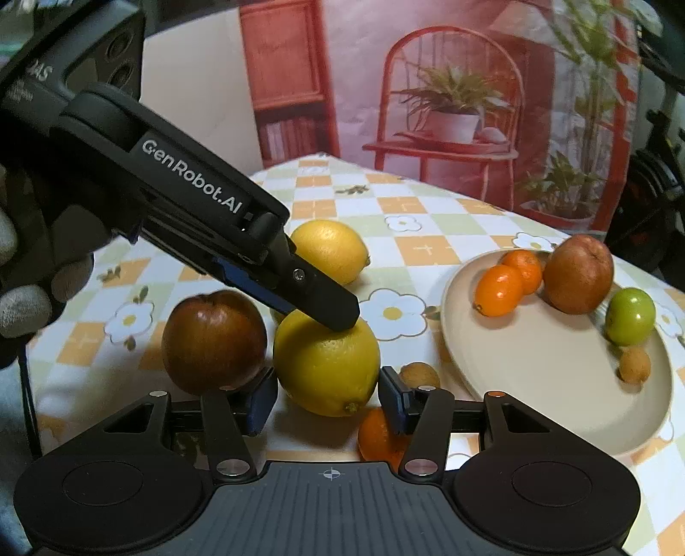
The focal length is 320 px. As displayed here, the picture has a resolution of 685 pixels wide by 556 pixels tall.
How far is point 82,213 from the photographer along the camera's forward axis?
97 millimetres

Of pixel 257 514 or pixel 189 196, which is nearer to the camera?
pixel 257 514

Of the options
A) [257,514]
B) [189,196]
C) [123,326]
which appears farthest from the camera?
[123,326]

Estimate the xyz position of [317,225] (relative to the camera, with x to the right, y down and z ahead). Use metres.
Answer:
(-0.008, -0.057, 0.241)

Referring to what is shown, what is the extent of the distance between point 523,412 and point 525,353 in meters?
0.136

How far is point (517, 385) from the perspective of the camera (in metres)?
0.167

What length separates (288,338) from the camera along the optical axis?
13.5 centimetres

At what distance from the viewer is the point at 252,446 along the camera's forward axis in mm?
162

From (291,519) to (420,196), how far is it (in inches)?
16.62

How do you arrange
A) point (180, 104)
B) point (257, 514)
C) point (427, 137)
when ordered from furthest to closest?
point (180, 104) > point (427, 137) > point (257, 514)

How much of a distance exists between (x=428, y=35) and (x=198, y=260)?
804mm

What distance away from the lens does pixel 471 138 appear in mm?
728

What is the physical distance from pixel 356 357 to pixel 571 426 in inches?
5.61

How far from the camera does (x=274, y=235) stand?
0.301ft

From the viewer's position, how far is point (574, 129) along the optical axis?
2.128 ft

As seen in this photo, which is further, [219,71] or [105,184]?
[219,71]

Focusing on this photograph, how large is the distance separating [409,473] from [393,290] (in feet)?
0.675

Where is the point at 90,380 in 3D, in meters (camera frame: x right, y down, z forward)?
(-0.191, 0.065, 0.198)

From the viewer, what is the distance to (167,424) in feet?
0.241

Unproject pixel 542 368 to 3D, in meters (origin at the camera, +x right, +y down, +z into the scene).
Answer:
(0.141, 0.045, 0.174)

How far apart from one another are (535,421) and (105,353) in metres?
0.289

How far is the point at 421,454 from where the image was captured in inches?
2.46

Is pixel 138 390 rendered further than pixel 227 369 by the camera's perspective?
Yes
